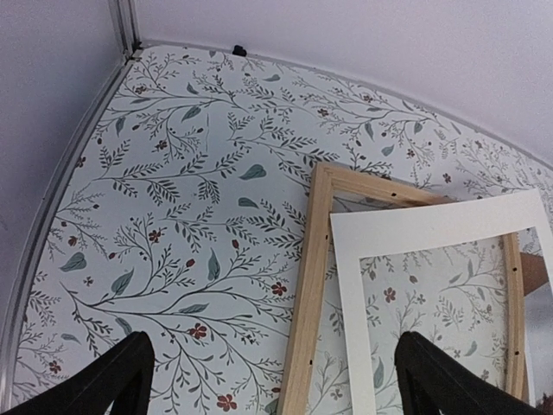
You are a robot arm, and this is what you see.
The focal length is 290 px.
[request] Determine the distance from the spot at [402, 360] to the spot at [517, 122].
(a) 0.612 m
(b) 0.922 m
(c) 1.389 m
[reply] a
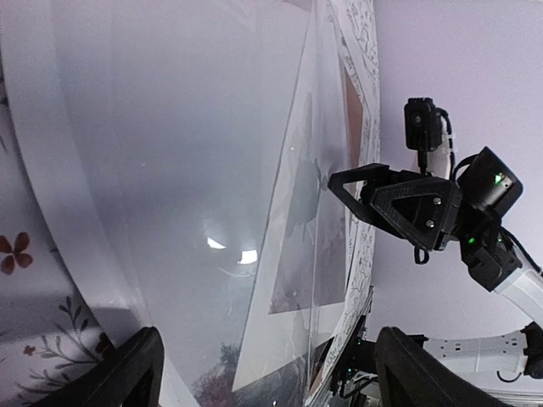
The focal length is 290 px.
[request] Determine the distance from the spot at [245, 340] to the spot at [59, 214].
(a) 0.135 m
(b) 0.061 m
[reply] a
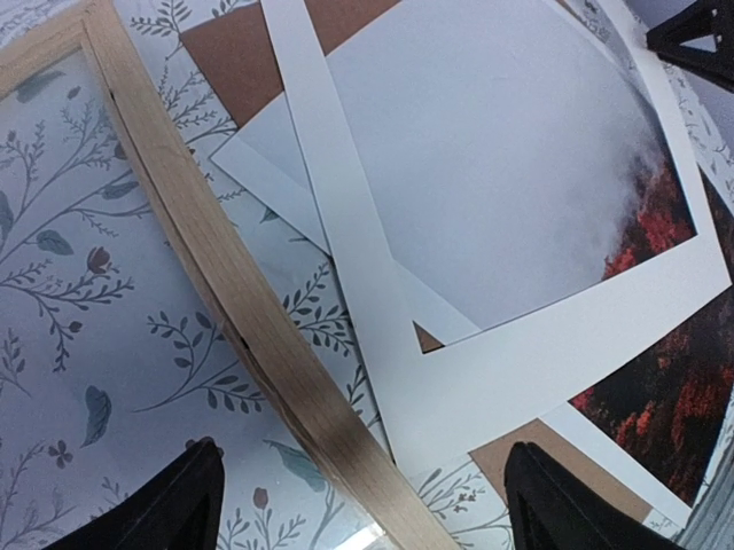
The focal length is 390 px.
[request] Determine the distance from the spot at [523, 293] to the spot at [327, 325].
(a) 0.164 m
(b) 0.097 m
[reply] b
